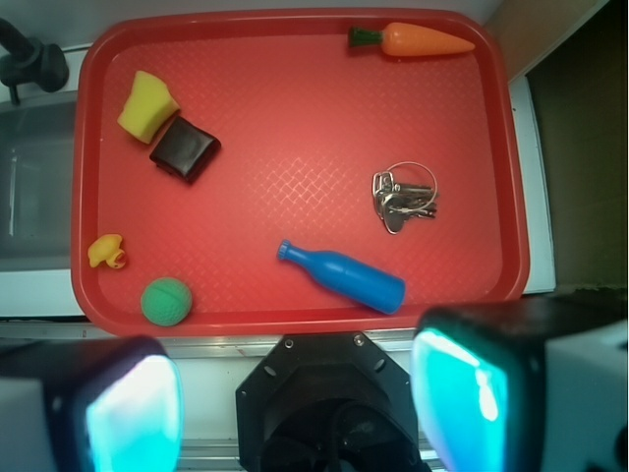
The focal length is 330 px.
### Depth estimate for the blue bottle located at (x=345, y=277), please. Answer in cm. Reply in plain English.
Relative to the camera, the blue bottle located at (x=345, y=277) sits at a depth of 27 centimetres.

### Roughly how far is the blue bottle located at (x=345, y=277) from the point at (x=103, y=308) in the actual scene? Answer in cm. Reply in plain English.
As the crow flies, the blue bottle located at (x=345, y=277) to the point at (x=103, y=308) is 22 centimetres.

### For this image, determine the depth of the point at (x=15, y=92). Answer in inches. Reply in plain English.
The range from the camera to the point at (x=15, y=92) is 12 inches.

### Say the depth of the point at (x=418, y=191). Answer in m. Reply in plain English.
From the lens, the point at (x=418, y=191) is about 0.30 metres away.

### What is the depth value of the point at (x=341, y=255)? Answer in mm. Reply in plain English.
The distance from the camera to the point at (x=341, y=255) is 283 millimetres.

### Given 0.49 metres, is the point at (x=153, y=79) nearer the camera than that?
yes

